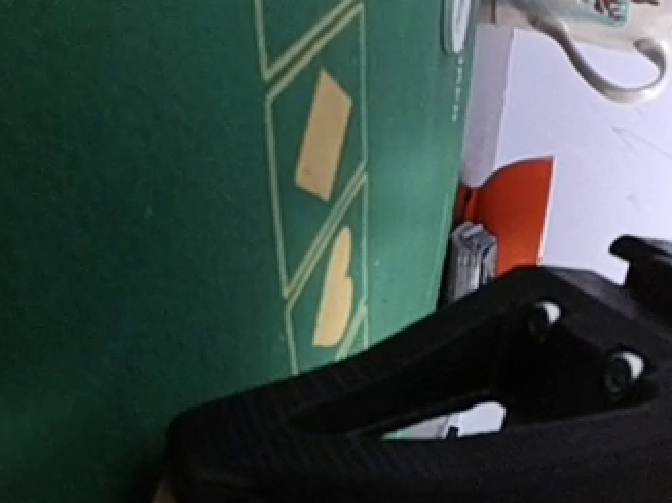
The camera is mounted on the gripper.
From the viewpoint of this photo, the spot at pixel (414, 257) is 27.3 centimeters away.
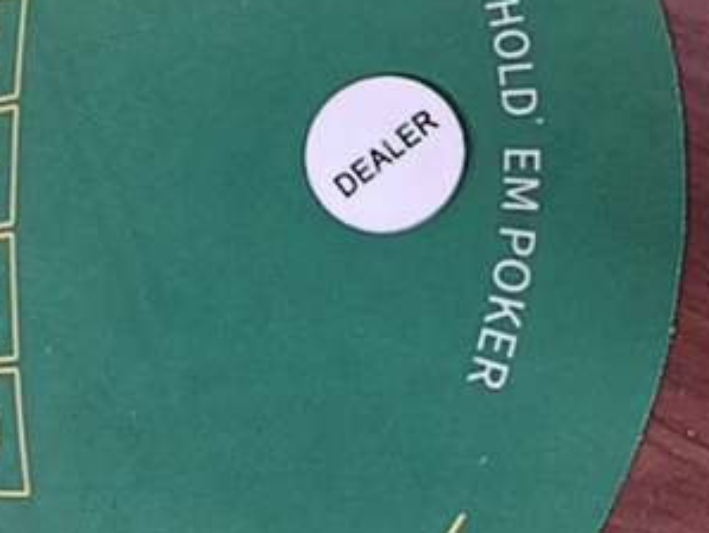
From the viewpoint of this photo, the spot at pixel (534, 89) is 23.4 centimeters away.
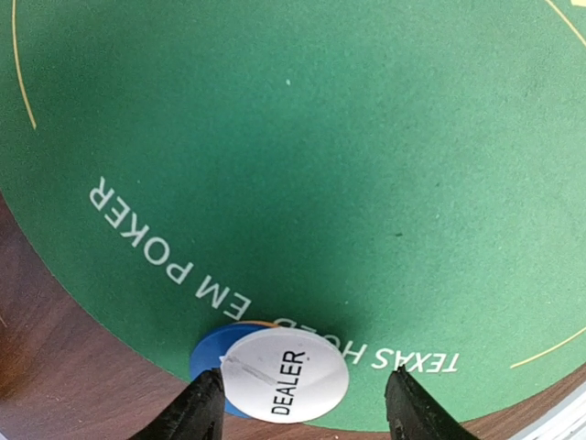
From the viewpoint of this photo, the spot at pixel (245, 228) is 9.6 centimeters away.
